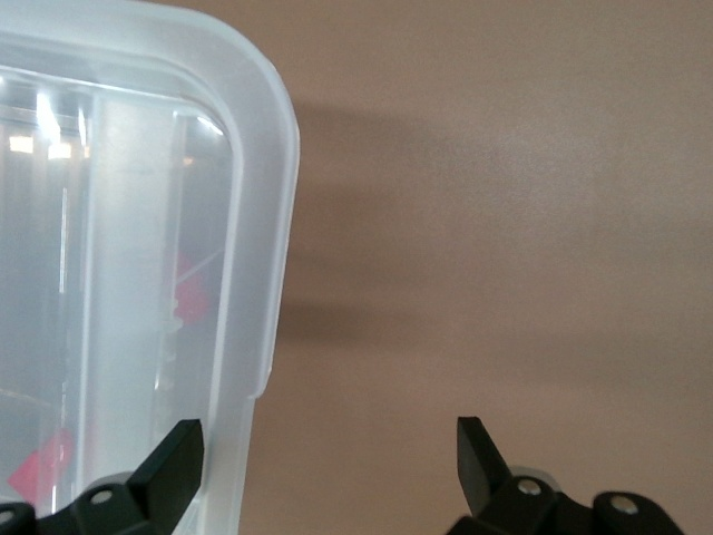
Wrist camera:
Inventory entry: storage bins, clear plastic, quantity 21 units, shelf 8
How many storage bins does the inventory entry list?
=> The entry lists 21 units.
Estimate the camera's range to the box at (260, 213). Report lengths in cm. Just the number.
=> 13.9
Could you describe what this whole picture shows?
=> A translucent plastic container with rounded corners fills the left side, with some pinkish-red patches showing through it and bright reflections on its surface. The rest of the view is a plain brown surface with soft shadows. Two black gripper fingers with metal screws reach in from the bottom edge.
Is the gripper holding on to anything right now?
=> It doesn't appear to be holding anything
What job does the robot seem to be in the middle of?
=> Possibly reaching for a plastic container
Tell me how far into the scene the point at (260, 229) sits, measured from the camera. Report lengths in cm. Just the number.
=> 13.9
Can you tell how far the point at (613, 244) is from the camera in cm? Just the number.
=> 29.1
